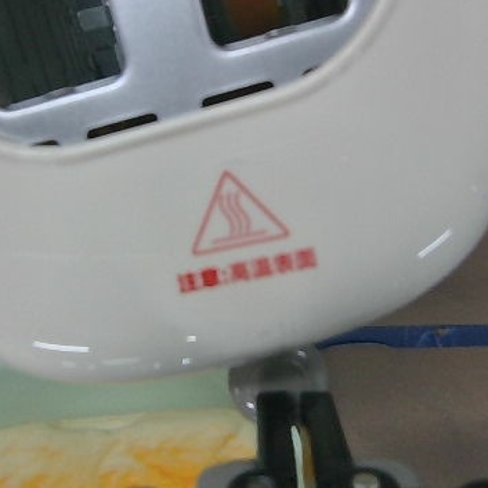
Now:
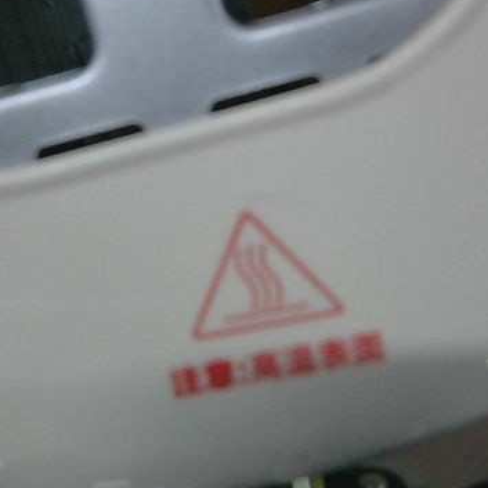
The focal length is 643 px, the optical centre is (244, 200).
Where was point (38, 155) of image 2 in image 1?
[87, 135]
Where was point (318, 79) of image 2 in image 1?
[272, 83]
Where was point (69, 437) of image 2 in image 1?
[109, 323]
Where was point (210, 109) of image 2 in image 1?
[201, 104]
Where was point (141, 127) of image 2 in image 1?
[156, 116]
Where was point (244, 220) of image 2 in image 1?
[224, 177]
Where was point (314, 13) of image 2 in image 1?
[269, 38]
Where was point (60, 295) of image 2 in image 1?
[103, 226]
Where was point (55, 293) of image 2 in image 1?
[100, 225]
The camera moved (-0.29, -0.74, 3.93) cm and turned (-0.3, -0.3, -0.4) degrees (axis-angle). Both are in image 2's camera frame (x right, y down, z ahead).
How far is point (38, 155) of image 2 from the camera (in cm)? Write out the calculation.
Same point in image 1: (87, 135)
Lens distortion: small
With the camera's turn undone = (87, 135) rotated by (0.3, 0.3, 0.4) degrees = (91, 131)
Parallax in x = 91 - 38 = 53 px
Pixels from centre = 91 - 244 = -153 px
Depth = (focal length * move right - pixels from centre * move ahead) / parallax = (643 * (-0.29) - (-153) * 3.93) / 53 = (-186.47 - (-601.29)) / 53 = 414.82 / 53 = 7.8 cm
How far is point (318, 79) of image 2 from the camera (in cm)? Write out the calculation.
Same point in image 1: (272, 83)
Lens distortion: small
With the camera's turn undone = (272, 83) rotated by (0.3, 0.3, 0.4) degrees = (276, 80)
Parallax in x = 276 - 318 = -42 px
Pixels from centre = 276 - 244 = 32 px
Depth = (focal length * move right - pixels from centre * move ahead) / parallax = (643 * (-0.29) - 32 * 3.93) / (-42) = (-186.47 - 125.76) / (-42) = -312.23 / (-42) = 7.4 cm
